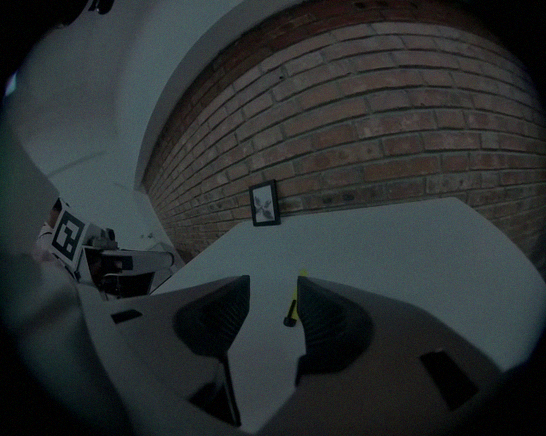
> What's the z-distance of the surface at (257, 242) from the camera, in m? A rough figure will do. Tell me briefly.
Roughly 0.36 meters.
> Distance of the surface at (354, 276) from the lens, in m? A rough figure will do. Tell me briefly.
Looks like 0.17 meters.
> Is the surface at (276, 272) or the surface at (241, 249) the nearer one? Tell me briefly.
Looks like the surface at (276, 272).
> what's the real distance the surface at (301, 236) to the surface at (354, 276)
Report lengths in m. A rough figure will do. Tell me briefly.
About 0.16 meters.
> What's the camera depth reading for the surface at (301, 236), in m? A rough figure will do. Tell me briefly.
Maybe 0.32 meters.
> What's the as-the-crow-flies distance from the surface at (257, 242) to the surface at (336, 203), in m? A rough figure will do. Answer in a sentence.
They're about 0.26 meters apart.
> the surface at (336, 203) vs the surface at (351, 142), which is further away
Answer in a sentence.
The surface at (336, 203) is deeper.
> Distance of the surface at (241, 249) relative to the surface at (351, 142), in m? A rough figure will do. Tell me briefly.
Straight line: 0.42 meters.
